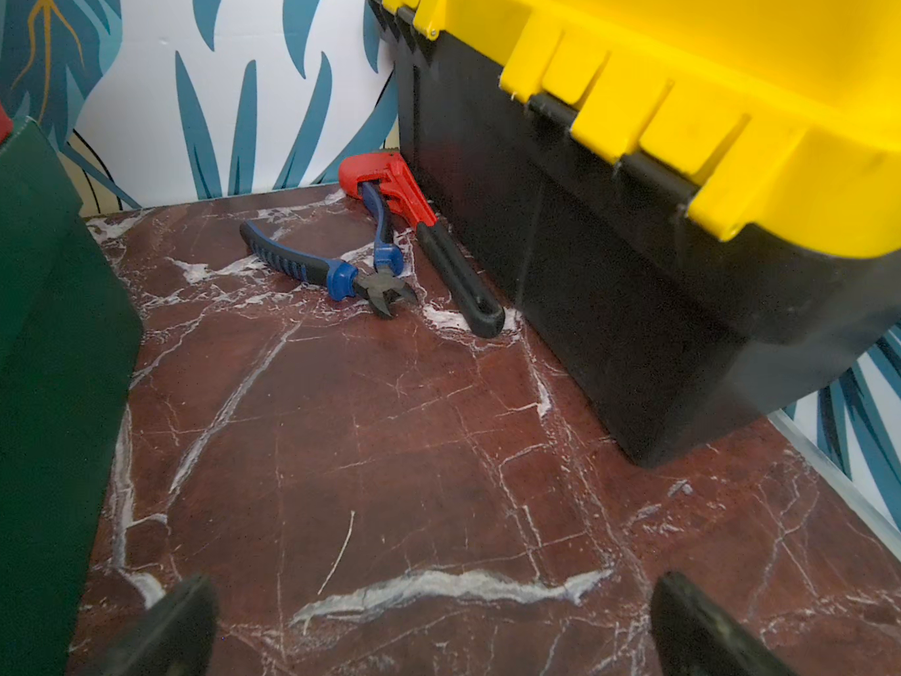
the yellow-lidded black toolbox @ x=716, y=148 side relative to gripper (left/right): right
EE vertical move in image to aim at the yellow-lidded black toolbox: up
the yellow lid horizontal side vs hand: right
